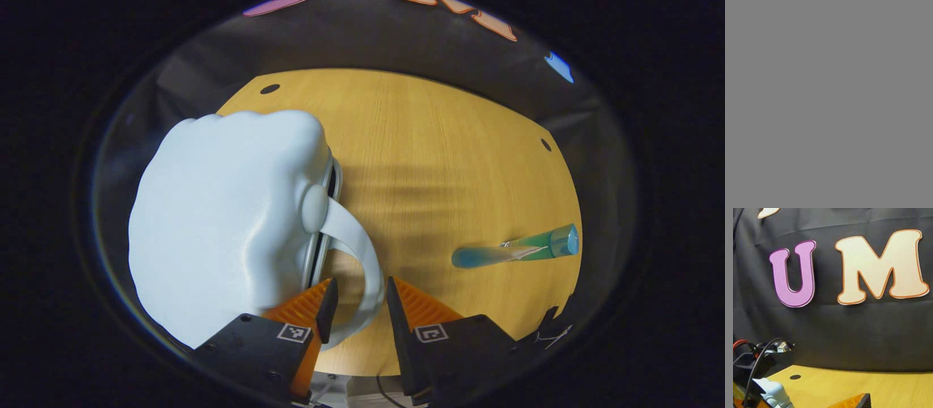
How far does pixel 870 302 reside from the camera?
795mm

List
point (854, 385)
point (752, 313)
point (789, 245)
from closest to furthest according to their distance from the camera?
1. point (854, 385)
2. point (789, 245)
3. point (752, 313)

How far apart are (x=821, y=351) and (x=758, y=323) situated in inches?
17.54

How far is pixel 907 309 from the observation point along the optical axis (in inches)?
28.79

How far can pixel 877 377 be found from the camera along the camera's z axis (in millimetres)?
780

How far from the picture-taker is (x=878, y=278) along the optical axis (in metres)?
0.782

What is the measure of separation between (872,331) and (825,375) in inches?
13.11

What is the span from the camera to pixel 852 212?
0.858 metres

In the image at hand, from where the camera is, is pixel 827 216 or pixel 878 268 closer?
pixel 878 268

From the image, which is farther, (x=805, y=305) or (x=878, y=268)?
(x=805, y=305)

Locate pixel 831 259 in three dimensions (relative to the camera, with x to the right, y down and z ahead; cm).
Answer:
(-1.9, -23.9, 87.5)

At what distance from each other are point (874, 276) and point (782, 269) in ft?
1.579

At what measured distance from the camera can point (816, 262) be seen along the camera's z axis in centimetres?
90.6

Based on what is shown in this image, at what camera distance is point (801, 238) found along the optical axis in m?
0.960

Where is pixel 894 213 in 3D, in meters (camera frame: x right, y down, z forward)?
(0.232, -0.479, 0.774)

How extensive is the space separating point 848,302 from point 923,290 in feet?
1.015

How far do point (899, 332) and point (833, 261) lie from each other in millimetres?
446

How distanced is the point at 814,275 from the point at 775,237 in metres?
0.401

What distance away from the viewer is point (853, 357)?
0.871 meters

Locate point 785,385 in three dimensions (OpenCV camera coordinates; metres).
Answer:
(-0.249, 0.373, 0.833)

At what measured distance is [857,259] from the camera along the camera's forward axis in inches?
32.43

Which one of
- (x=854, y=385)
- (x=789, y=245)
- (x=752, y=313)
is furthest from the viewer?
(x=752, y=313)
